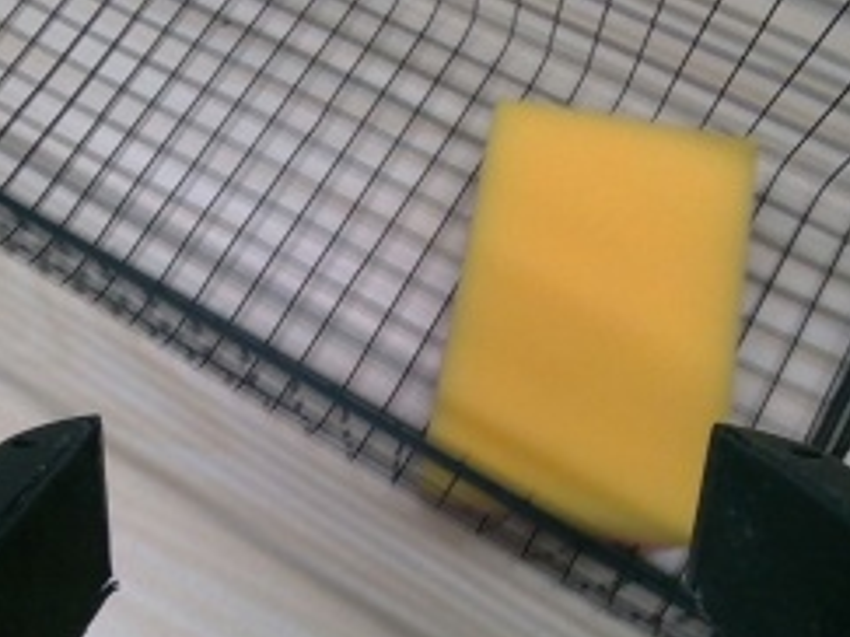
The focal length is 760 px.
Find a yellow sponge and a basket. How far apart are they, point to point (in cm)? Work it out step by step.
Yellow sponge: at (589, 358), depth ≈ 18.8 cm
Basket: at (204, 145), depth ≈ 24.5 cm
Offset across the image ≈ 12.7 cm
Depth offset = 24.5 - 18.8 = 5.7 cm
Straight-line distance = √(offset across the image² + depth offset²) = √(12.7² + 5.7²) = 13.9 cm
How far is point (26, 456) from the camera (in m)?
0.083
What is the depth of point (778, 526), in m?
0.080
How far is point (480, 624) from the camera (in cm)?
20.2
